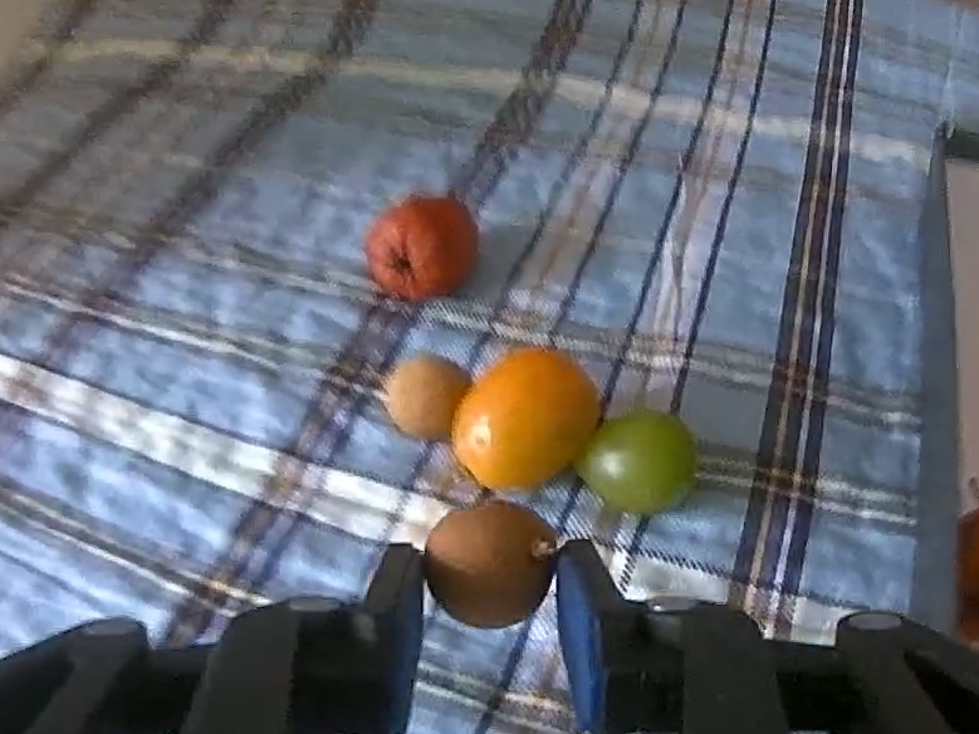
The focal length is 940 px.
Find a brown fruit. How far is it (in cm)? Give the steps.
Pixel: (484, 553)
Endpoints: (490, 500), (490, 627)
Size in pixels = 627 - 500 = 127 px
True size ≈ 1.9 cm
Depth = focal length * true size / size in pixels = 940 * 1.9 / 127 = 14.1 cm
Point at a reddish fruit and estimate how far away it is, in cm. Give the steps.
Pixel: (421, 246)
Endpoints: (365, 247), (478, 247)
Size in pixels = 478 - 365 = 113 px
True size ≈ 3.5 cm
Depth = focal length * true size / size in pixels = 940 * 3.5 / 113 = 29.1 cm
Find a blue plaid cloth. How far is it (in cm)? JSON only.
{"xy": [122, 332], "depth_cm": 29.8}
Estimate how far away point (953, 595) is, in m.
0.15
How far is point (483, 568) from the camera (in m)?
0.13
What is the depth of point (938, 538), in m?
0.18
